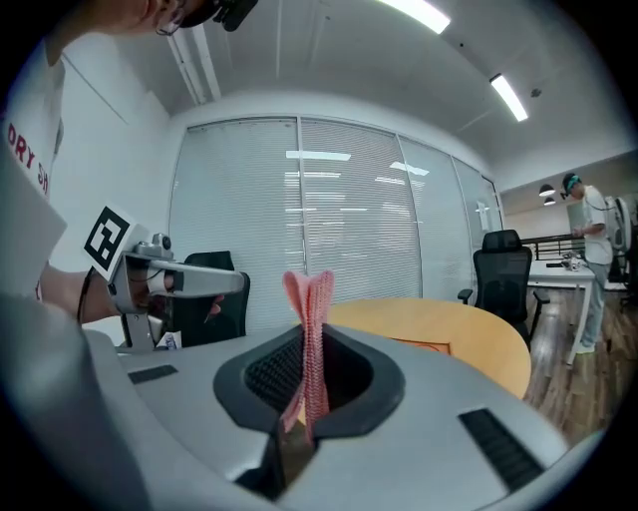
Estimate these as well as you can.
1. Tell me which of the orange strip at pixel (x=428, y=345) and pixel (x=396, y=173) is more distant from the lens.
pixel (x=396, y=173)
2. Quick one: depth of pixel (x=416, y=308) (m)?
0.745 m
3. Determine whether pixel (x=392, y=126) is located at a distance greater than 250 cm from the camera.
no
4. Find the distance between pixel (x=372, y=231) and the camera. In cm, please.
125.0 cm
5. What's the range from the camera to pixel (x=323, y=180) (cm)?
119.5 cm
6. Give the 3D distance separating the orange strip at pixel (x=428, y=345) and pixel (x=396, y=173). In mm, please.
1571 mm
